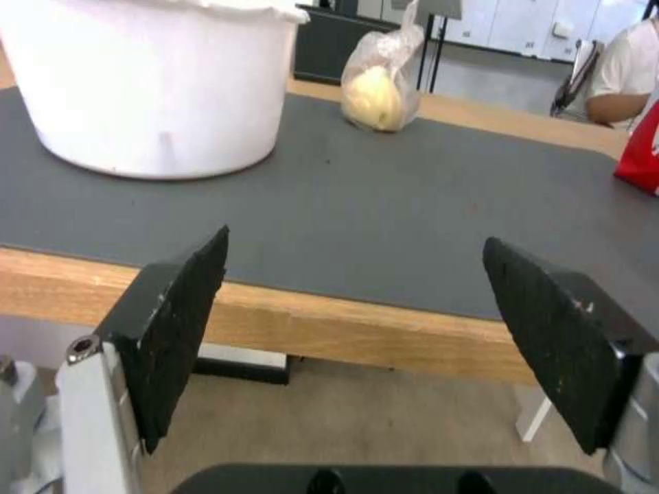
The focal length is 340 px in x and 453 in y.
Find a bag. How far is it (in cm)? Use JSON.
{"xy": [381, 98], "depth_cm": 41.6}
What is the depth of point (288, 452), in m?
0.94
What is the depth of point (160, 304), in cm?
8.6
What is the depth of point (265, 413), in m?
1.02
